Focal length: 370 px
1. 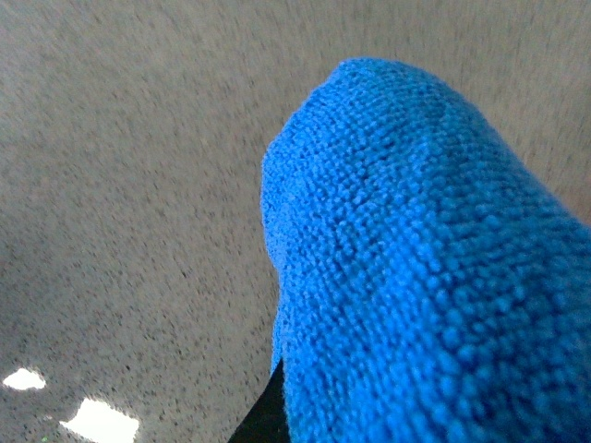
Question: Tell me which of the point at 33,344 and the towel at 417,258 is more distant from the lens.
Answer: The point at 33,344 lies farther out.

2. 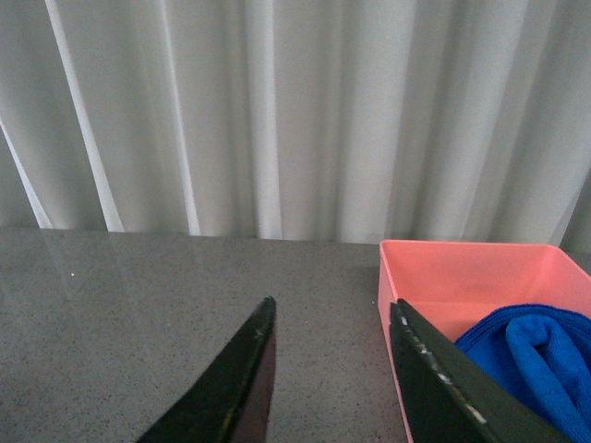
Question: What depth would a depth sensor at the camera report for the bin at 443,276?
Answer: Estimated at 21.0 in.

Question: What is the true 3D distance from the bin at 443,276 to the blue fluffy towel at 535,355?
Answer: About 6.8 in apart.

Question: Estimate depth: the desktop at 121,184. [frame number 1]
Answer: It's 11.2 in away.

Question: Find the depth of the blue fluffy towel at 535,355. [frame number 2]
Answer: 14.8 in, roughly.

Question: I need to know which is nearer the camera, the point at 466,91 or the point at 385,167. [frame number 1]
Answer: The point at 385,167.

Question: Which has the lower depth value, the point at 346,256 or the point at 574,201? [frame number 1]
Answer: Going with the point at 346,256.

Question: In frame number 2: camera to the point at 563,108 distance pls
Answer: It's 22.4 in away.

